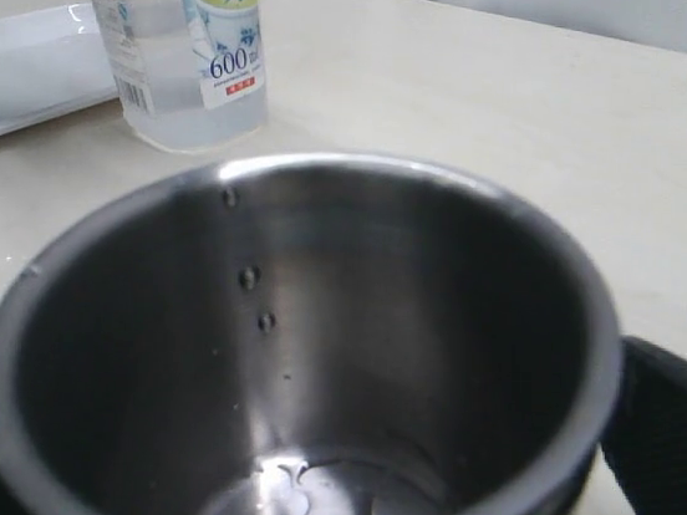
which is nearer, the spot at [417, 273] or the spot at [293, 97]
Reply in plain English.
Answer: It's the spot at [417, 273].
Tell me the distance from the viewpoint to the spot at [270, 322]. Use millimeters. Reply in plain English.
Answer: Roughly 119 mm.
Report the point-to-point distance between the spot at [107, 142] and the spot at [417, 273]. Use millimeters. Reply in plain English.
Answer: I get 232 mm.
The spot at [305, 11] is how far from the spot at [74, 141] in millimeters? Reply in plain English.
Answer: Roughly 256 mm in a straight line.
Which of the spot at [183, 121] and the spot at [305, 11] is the camera farther from? Reply in plain English.
Answer: Farther: the spot at [305, 11]
What's the camera's distance to the spot at [107, 142] in millimeters? Reply in plain English.
Answer: That's 295 mm.
